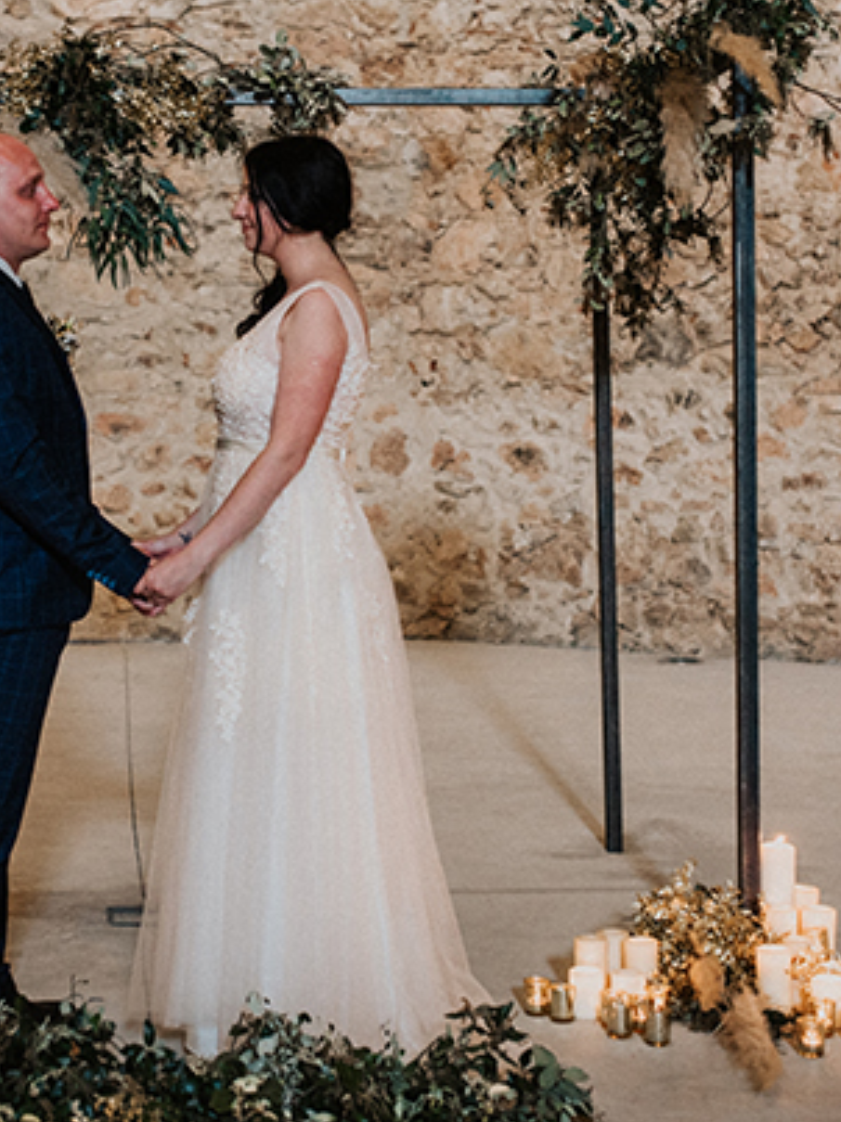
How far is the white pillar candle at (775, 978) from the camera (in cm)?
313.7
